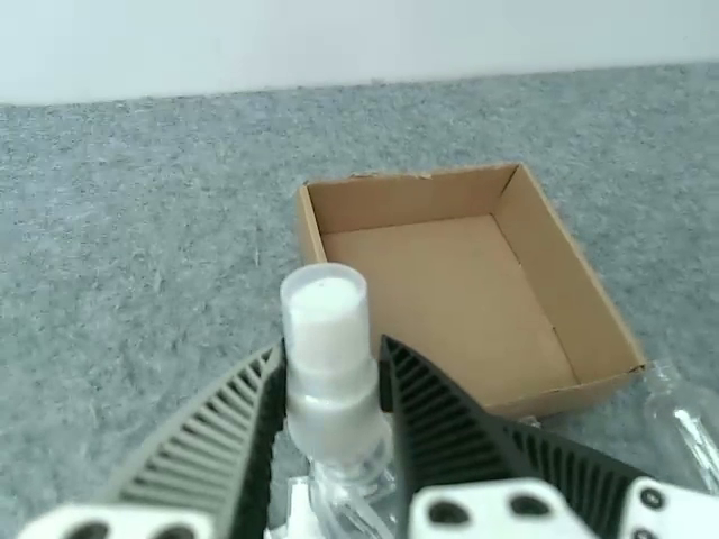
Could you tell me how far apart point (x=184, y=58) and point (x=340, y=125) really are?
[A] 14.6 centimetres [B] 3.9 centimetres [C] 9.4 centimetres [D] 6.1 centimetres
A
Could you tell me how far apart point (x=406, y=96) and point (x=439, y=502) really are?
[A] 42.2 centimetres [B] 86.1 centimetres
A
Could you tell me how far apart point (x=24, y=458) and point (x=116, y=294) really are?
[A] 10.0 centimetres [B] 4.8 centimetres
A
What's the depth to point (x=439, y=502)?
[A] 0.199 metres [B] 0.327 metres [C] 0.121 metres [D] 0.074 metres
D
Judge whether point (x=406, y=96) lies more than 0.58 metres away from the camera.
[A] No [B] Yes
A
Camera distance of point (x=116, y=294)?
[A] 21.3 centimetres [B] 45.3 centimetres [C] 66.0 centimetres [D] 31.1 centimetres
D
